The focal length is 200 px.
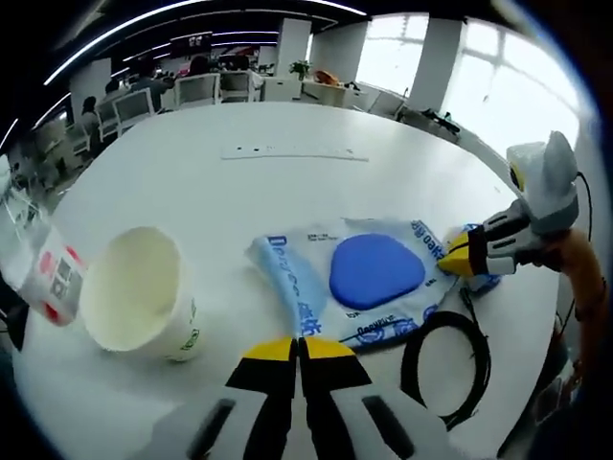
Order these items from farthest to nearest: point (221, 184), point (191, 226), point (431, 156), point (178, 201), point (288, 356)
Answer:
point (431, 156)
point (221, 184)
point (178, 201)
point (191, 226)
point (288, 356)

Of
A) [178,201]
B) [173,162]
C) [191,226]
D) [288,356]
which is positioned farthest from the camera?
[173,162]

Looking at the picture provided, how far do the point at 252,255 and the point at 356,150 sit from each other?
1.271ft

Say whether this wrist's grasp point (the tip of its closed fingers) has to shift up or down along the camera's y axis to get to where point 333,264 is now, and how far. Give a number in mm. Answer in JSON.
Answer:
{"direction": "up", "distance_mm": 28}

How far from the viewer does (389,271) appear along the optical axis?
0.645 ft

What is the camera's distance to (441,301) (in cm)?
18.7

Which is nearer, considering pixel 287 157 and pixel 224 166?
pixel 224 166

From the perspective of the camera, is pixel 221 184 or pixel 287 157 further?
pixel 287 157

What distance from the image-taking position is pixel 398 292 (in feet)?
0.589

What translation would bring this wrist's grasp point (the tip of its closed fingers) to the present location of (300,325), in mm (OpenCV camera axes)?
(0, 8, 9)

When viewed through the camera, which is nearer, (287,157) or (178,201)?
(178,201)

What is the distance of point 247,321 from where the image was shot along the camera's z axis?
157mm

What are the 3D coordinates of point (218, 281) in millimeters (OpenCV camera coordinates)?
(-80, 37, 176)

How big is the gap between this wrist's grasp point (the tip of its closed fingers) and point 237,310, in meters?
0.067

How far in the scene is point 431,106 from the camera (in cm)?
196.1

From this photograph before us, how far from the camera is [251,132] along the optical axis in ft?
1.425

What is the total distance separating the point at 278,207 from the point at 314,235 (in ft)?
0.222

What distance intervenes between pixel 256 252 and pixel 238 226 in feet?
0.197

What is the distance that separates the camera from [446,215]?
33.1 centimetres

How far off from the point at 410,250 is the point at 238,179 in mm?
263

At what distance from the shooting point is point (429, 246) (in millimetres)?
232

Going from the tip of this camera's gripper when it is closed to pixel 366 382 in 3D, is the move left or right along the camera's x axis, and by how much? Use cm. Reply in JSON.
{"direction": "right", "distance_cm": 2.7}

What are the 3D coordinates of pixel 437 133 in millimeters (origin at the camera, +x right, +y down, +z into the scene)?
(1582, -1286, 1753)

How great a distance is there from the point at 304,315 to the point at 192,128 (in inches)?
22.57

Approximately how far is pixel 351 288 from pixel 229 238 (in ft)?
0.452

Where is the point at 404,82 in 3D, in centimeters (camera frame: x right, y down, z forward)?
(169.0, -266.9, 227.3)

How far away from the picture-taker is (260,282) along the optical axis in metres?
0.184
